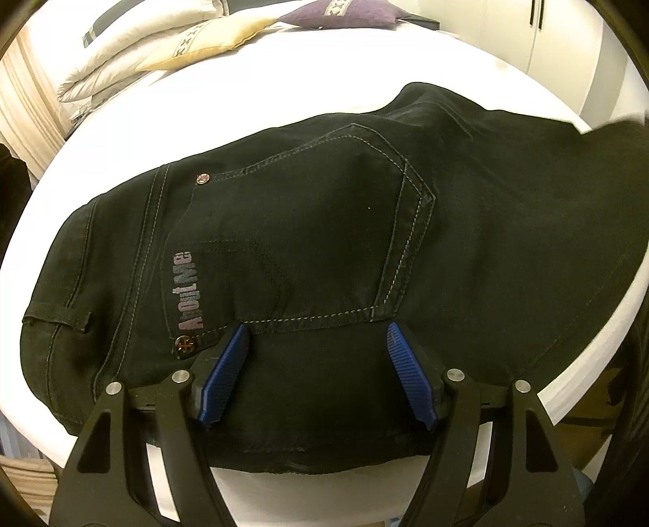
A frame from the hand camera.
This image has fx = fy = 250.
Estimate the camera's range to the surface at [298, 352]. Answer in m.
Maybe 0.110 m.
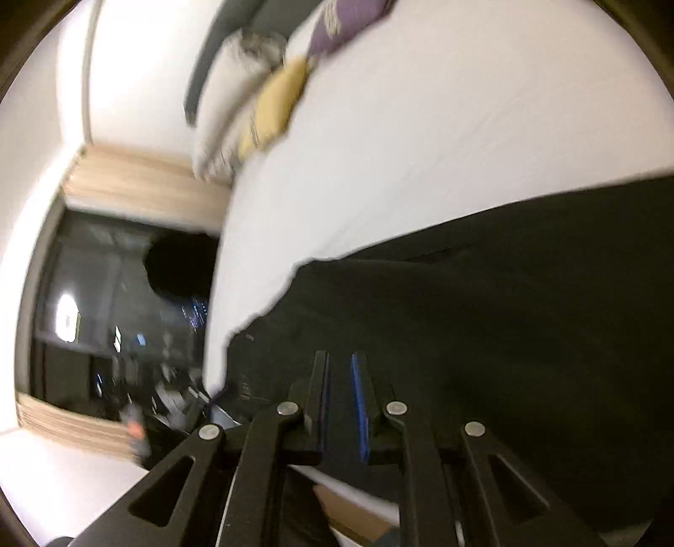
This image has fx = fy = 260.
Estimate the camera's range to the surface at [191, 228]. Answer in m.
Maybe 2.091 m.
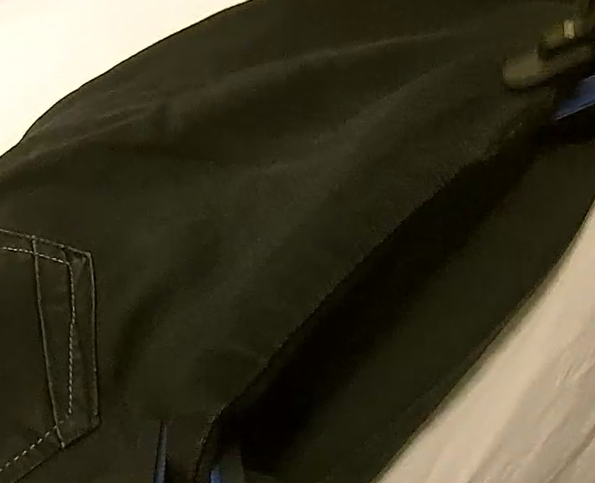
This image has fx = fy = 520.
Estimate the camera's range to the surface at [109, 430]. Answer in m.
Maybe 0.129 m.
